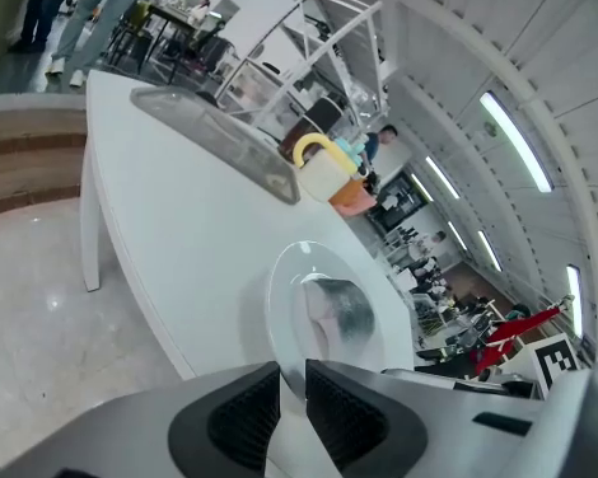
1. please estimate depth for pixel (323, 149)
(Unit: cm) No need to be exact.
Pixel (323, 149) sits about 46 centimetres away.
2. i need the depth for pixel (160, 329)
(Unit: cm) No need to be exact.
Around 9 centimetres.
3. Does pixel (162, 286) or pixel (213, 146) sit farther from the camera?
pixel (213, 146)
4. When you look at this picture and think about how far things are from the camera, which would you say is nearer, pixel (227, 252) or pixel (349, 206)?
That's pixel (227, 252).
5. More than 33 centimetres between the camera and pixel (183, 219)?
No
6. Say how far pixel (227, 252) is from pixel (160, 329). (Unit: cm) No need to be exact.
My estimate is 9 centimetres.
